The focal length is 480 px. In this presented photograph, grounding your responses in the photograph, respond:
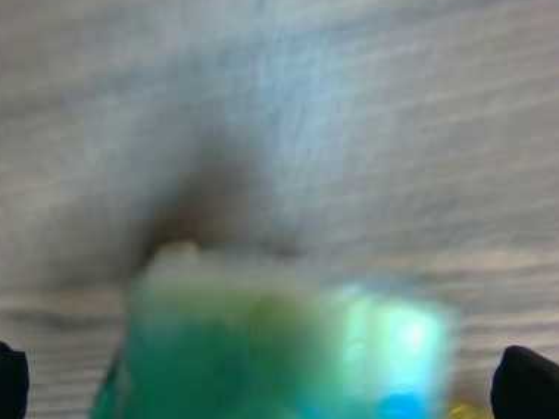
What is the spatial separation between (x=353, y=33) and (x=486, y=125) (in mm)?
63

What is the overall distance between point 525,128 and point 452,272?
6.3 cm

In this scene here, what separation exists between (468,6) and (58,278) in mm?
187

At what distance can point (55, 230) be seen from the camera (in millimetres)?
174

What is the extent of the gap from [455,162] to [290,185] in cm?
6.5

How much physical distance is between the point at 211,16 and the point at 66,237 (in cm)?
9.8

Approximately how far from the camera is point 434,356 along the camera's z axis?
0.640 ft

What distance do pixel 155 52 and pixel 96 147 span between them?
0.136 feet

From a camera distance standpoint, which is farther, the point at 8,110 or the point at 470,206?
the point at 470,206

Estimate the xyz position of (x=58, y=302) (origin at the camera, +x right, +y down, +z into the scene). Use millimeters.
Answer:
(-84, 35, 176)

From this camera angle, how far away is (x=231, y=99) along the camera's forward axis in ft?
0.582

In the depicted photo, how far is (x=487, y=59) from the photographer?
0.187 meters

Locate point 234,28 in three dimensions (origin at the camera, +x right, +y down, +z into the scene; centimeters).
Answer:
(-1.7, -6.7, 17.5)

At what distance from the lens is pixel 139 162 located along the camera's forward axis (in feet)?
0.576

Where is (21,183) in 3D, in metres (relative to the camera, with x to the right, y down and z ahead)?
(-0.096, -0.010, 0.171)

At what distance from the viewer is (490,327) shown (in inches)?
7.74

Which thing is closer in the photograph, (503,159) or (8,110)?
(8,110)

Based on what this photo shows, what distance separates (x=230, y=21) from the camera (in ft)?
0.574

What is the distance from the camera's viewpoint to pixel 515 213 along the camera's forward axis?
19.4cm

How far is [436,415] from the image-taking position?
0.197 meters
